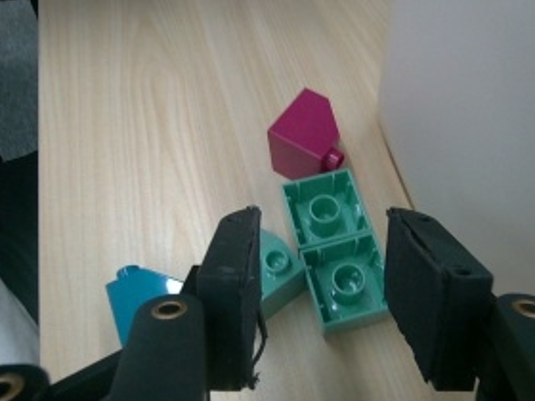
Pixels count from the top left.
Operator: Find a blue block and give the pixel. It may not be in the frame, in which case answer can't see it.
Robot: (130, 293)
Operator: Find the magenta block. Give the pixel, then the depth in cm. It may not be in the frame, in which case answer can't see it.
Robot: (304, 134), 18.3 centimeters
